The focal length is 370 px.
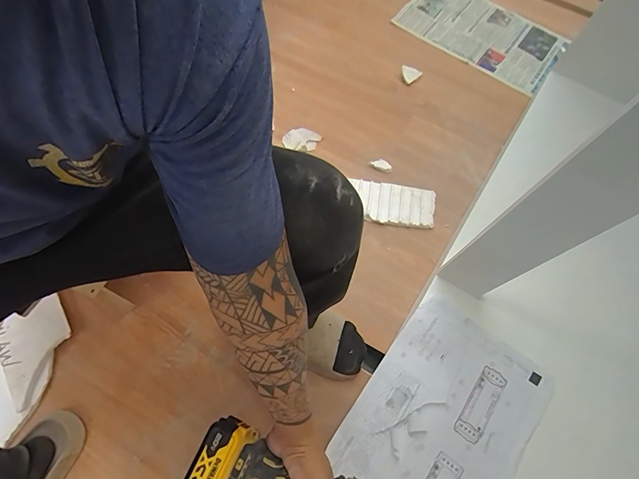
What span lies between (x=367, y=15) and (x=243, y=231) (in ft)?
3.886

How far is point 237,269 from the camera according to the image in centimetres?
31.7

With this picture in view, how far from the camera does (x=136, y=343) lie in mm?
776

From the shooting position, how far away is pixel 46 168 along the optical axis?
0.901ft

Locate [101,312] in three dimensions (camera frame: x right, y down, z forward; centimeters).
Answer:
(-47.5, 15.8, 79.8)

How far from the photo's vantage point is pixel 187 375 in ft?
2.488

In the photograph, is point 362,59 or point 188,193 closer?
point 188,193

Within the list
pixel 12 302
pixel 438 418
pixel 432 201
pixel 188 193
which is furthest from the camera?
pixel 432 201

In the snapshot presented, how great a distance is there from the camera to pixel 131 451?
2.306 feet

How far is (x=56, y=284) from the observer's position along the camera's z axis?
39.5 cm

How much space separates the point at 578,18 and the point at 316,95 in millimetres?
865

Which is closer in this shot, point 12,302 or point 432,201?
point 12,302

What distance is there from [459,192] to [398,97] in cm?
34.1

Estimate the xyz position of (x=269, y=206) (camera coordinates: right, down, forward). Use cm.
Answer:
(-4.2, -2.8, 30.6)

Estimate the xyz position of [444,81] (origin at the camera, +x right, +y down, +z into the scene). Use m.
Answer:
(0.366, -0.462, 1.072)

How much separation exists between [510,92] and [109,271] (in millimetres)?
1136

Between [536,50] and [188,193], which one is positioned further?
[536,50]

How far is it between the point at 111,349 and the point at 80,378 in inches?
2.93

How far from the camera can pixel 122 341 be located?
0.776 metres

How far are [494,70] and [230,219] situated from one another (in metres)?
1.097

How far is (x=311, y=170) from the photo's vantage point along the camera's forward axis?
36.2cm

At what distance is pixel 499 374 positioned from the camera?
0.728 meters

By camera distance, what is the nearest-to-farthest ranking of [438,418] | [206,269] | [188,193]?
[188,193] → [206,269] → [438,418]
